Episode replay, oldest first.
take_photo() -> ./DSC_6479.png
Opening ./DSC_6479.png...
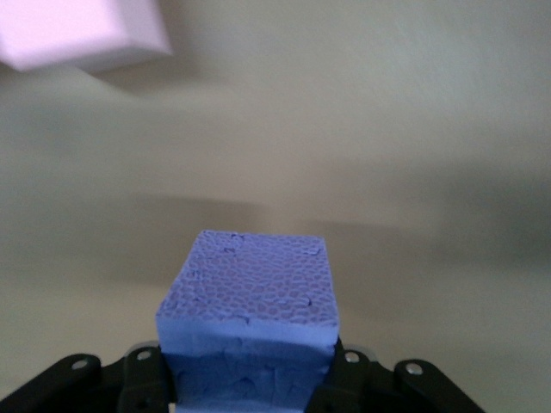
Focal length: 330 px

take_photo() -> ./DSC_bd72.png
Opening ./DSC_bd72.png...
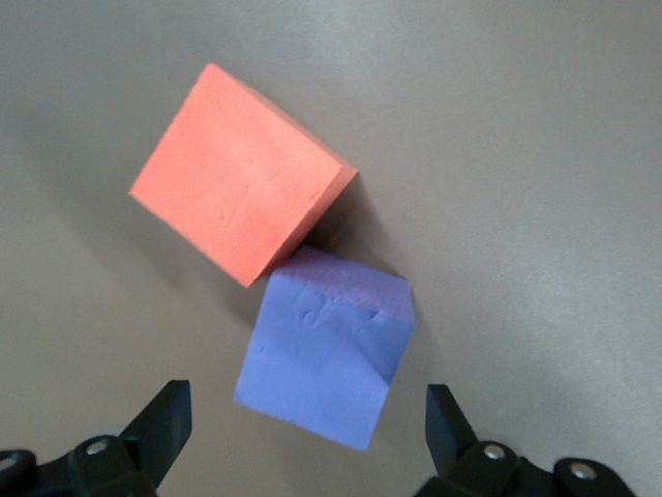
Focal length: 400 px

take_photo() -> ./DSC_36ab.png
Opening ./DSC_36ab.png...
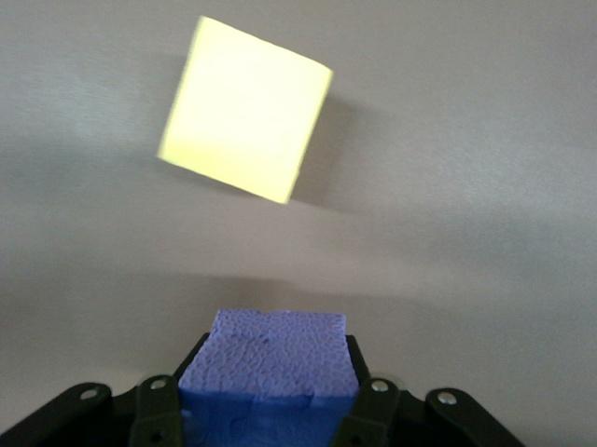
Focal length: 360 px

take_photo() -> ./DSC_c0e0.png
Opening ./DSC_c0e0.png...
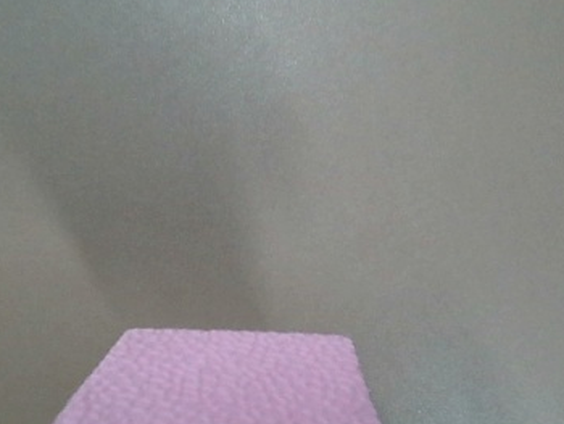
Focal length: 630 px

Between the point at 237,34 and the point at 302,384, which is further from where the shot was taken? That would be the point at 237,34.
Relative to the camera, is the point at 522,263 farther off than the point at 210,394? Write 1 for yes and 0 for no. 1
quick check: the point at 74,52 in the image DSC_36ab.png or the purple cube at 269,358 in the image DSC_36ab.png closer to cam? The purple cube at 269,358 in the image DSC_36ab.png, I think.
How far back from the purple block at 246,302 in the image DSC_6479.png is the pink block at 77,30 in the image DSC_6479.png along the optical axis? The pink block at 77,30 in the image DSC_6479.png sits 2.3 cm further back.
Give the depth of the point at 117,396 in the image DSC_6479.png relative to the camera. Looks like 10.4 cm.
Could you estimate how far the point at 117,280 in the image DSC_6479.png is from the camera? It's roughly 26.5 cm from the lens.
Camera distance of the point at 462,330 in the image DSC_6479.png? It's roughly 27.6 cm from the lens.
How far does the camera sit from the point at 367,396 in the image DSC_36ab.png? 10.9 cm from the camera.
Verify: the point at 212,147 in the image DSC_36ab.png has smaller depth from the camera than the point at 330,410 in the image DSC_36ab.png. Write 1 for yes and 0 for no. 0
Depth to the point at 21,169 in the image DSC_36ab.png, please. Looks like 21.4 cm.
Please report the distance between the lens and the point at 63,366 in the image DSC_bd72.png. Roughly 24.7 cm.
